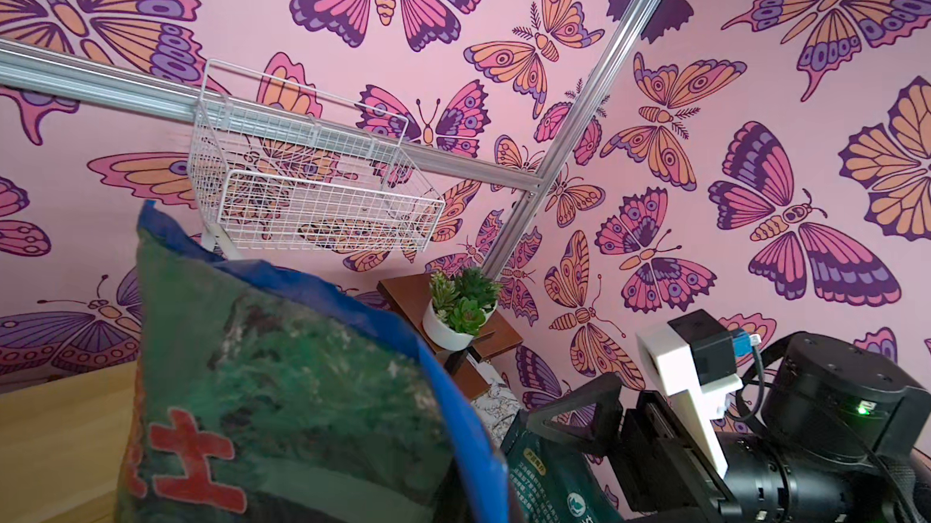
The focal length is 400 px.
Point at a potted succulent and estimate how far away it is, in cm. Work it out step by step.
Position in the image: (462, 306)
Endpoints: (452, 349), (467, 268)
Apparent size = √((467 - 452)² + (349 - 268)²) = 82 px
True size ≈ 12.1 cm
Depth = focal length × true size / apparent size = 400 × 12.1 / 82 = 59.0 cm
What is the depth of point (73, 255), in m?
0.47
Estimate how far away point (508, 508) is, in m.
0.07
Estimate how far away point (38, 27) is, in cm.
35.1
